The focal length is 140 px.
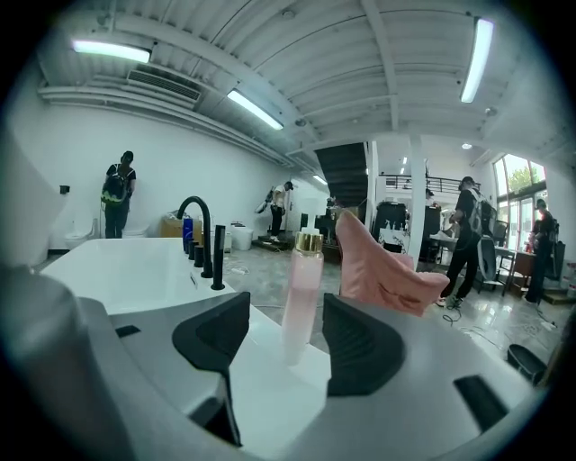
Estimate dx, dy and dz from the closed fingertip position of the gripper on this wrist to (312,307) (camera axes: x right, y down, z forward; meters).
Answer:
(0.042, 0.061, 0.072)

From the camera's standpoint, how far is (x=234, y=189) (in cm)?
326.7

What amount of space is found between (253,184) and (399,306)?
153.24 inches

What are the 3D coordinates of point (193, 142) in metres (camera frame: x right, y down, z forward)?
(-2.046, -1.859, 2.288)

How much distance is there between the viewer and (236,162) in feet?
10.421

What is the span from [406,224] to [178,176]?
180.84 inches

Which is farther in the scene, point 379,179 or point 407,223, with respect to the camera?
point 379,179

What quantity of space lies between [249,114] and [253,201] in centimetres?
218.1

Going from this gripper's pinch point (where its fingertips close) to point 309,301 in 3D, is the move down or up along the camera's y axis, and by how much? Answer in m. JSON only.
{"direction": "down", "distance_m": 0.048}

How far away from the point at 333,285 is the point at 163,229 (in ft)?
8.956

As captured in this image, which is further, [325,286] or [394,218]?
[394,218]

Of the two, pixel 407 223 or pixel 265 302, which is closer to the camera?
pixel 265 302

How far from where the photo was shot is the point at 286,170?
4.658 m

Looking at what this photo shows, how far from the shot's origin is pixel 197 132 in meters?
2.284

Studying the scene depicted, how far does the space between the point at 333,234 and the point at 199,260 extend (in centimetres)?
252.2

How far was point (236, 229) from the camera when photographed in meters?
2.871

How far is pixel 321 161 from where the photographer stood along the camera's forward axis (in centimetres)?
363.6

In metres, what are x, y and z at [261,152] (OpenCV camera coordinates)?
(-0.777, -2.171, 3.537)

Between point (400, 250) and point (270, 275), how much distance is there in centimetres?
197.1

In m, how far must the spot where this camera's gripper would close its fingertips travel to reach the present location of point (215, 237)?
0.328

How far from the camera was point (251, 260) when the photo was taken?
2401mm

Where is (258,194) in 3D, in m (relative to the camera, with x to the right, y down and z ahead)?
(-0.881, -1.020, 3.869)

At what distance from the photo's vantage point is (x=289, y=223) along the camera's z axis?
5.007 m

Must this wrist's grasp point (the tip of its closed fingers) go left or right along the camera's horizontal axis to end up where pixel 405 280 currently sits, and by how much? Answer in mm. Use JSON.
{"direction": "right", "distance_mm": 611}

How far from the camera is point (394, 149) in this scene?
10.318ft

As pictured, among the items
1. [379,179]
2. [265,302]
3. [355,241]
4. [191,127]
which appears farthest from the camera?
[379,179]

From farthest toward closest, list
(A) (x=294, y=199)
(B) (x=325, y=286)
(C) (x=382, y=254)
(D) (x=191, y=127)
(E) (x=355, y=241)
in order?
(A) (x=294, y=199), (D) (x=191, y=127), (B) (x=325, y=286), (E) (x=355, y=241), (C) (x=382, y=254)
